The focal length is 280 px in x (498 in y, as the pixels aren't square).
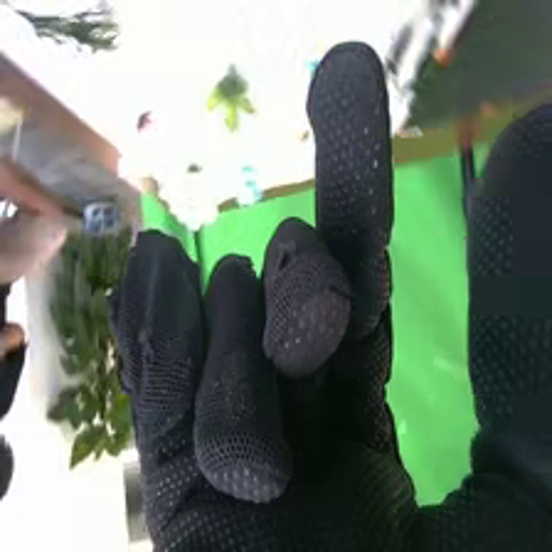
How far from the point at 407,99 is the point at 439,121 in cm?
10.0

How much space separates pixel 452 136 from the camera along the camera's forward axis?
41.6 centimetres

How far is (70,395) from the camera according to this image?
259.2 centimetres

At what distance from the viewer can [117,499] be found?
3.273 meters

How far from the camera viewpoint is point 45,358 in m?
2.525

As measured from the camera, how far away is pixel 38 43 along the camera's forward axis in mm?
150

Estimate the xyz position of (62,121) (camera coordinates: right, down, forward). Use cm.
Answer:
(-16.4, -6.5, 20.9)

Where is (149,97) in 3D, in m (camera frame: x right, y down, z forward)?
(-0.094, -0.072, 0.200)

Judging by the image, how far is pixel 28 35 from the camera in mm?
146

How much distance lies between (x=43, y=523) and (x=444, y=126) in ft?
10.645

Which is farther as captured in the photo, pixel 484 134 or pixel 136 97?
pixel 484 134

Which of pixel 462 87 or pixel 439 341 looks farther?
pixel 439 341

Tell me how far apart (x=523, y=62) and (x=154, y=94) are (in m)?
0.350

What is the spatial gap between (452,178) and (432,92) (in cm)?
117.7

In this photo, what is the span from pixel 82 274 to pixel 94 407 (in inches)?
28.61

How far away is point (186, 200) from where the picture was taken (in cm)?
29.3

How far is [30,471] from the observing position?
2.293 m

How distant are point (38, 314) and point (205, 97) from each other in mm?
3169

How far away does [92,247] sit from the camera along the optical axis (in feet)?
8.881

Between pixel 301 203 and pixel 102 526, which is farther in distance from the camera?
pixel 102 526

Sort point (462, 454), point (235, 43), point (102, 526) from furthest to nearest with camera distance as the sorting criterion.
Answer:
point (102, 526), point (462, 454), point (235, 43)

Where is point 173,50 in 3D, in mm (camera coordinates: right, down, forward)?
(-66, -79, 173)

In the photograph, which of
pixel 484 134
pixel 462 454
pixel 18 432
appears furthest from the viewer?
pixel 18 432
